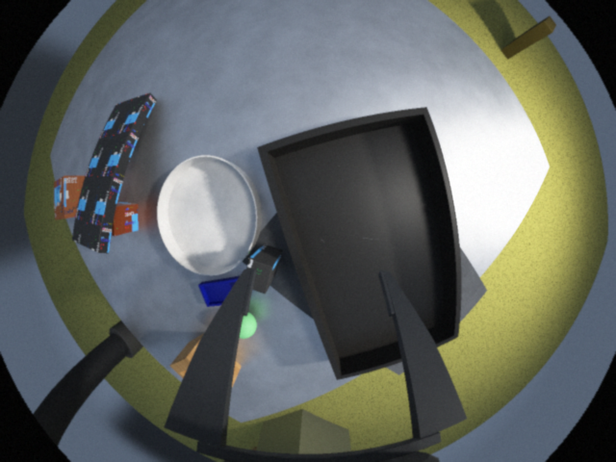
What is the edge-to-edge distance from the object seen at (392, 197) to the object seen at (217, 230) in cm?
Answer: 2.4 centimeters.
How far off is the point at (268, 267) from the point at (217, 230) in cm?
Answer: 10.5 centimeters.
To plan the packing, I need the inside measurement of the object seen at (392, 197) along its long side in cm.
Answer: 29.3 centimeters.
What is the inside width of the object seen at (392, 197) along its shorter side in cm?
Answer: 17.3 centimeters.
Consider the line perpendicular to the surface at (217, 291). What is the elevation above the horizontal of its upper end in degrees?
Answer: 90 degrees.
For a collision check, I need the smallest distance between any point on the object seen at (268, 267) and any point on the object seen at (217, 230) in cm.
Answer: 0.9 centimeters.
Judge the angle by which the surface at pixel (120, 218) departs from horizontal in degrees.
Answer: 90 degrees.
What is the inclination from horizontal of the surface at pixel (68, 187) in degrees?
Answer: 87 degrees.
